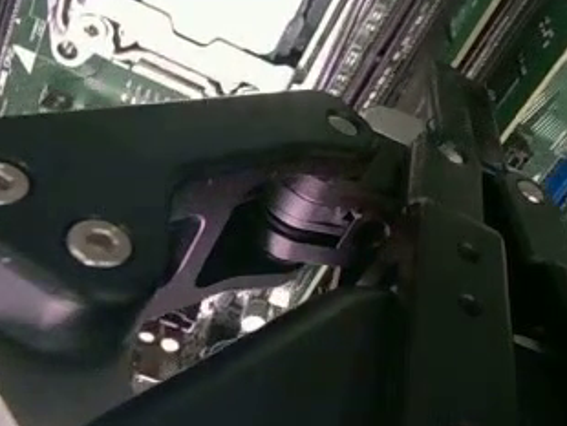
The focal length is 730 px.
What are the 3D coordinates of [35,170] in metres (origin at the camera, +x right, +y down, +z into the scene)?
(-0.026, -0.005, 0.082)

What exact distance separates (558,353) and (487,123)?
0.064m

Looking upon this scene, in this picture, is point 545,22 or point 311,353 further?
point 545,22

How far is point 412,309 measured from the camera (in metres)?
0.082

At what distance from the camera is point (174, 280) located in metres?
0.101

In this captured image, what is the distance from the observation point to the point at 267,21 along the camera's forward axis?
7.32 inches

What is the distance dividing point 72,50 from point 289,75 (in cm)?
6.0

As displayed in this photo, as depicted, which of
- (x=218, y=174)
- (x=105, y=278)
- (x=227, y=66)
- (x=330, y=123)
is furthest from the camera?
(x=227, y=66)

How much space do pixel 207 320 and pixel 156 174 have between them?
180 millimetres

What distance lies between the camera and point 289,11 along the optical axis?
184mm

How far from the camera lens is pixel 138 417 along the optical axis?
66 mm

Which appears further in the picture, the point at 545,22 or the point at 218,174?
the point at 545,22

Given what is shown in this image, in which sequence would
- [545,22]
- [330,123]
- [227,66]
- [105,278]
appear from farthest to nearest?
1. [227,66]
2. [545,22]
3. [330,123]
4. [105,278]

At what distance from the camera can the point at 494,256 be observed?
0.318 feet

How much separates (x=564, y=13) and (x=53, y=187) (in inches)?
4.97

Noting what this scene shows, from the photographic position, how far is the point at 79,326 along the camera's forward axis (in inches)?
2.88

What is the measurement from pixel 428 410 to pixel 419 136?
0.236 ft

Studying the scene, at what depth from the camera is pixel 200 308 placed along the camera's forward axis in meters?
0.261

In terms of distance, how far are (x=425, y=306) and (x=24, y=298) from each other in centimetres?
4.1

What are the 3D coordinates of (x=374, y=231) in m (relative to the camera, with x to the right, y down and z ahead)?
(0.015, 0.003, 0.120)

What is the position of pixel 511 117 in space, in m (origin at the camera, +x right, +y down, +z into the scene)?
(0.055, -0.023, 0.169)

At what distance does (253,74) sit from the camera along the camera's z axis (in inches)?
7.74

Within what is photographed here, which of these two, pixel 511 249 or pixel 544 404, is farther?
pixel 511 249
